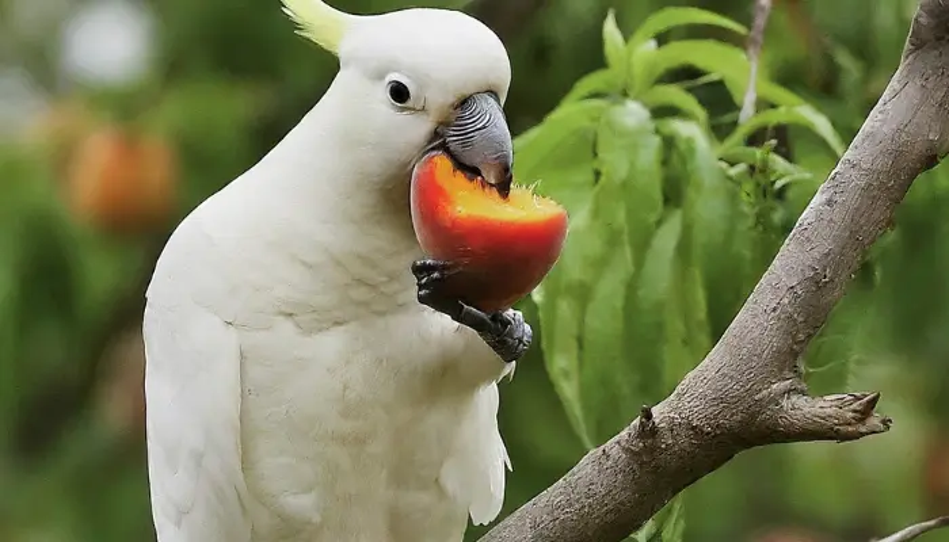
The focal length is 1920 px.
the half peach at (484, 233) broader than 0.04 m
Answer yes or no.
Yes

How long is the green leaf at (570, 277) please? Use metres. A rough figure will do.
0.15 m

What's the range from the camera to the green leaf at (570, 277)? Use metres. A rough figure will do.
0.81 m

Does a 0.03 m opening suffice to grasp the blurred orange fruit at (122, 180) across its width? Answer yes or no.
No

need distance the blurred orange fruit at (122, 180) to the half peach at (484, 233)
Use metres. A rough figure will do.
0.50 m

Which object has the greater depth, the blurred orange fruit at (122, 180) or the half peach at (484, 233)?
The blurred orange fruit

